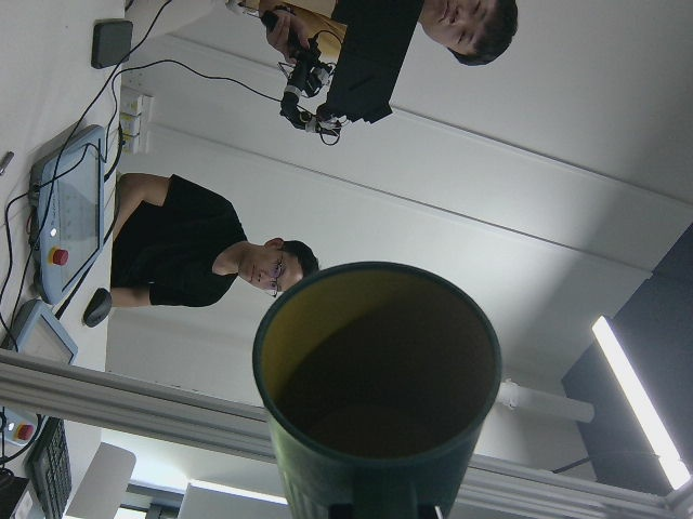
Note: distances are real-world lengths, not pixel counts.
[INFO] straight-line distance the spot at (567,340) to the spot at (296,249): 2.10 metres
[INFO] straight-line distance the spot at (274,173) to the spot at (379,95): 1.60 metres
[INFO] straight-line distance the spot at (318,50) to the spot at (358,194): 1.46 metres
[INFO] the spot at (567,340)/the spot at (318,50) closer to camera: the spot at (318,50)
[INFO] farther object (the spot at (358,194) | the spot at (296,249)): the spot at (358,194)
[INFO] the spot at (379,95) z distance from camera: 0.98 metres
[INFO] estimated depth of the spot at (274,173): 2.52 metres
